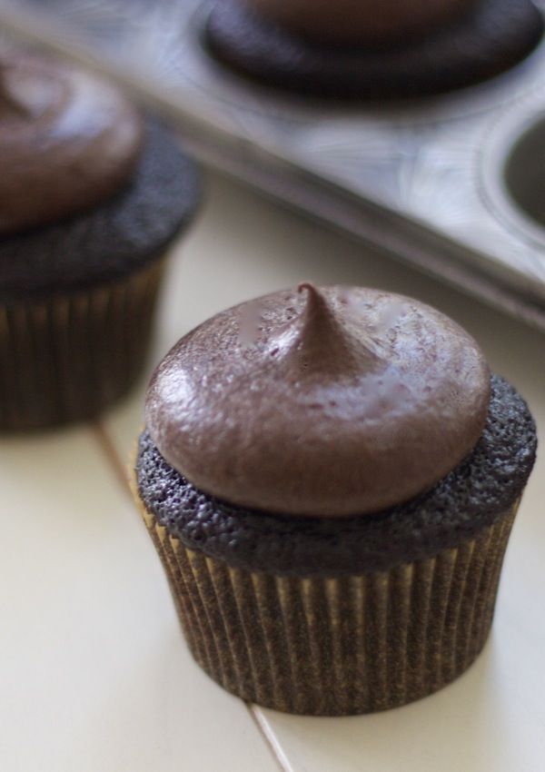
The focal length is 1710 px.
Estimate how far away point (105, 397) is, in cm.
39.8
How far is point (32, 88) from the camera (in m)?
0.39
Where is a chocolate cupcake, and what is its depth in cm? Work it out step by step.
Location: (331, 495)
Opposite edges: (320, 291), (345, 713)
Size in pixels = √((345 − 320)² + (713 − 291)²) = 423 px
Actual size ≈ 7.3 cm
Depth = focal length × actual size / size in pixels = 1710 × 7.3 / 423 = 29.5 cm
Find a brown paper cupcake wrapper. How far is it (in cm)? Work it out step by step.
Location: (336, 626)
Opposite edges: (183, 628), (491, 618)
Size in pixels = √((491 − 183)² + (628 − 618)²) = 308 px
Actual size ≈ 5.5 cm
Depth = focal length × actual size / size in pixels = 1710 × 5.5 / 308 = 30.5 cm
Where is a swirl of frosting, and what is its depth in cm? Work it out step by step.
Location: (320, 400)
Opposite edges: (145, 411), (489, 390)
Size in pixels = √((489 − 145)² + (411 − 390)²) = 345 px
Actual size ≈ 5.9 cm
Depth = focal length × actual size / size in pixels = 1710 × 5.9 / 345 = 29.2 cm
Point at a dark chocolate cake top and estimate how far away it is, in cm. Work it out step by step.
Location: (354, 533)
Opposite edges: (169, 533), (526, 481)
Size in pixels = √((526 − 169)² + (533 − 481)²) = 361 px
Actual size ≈ 6.1 cm
Depth = focal length × actual size / size in pixels = 1710 × 6.1 / 361 = 28.9 cm
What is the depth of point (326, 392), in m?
0.29
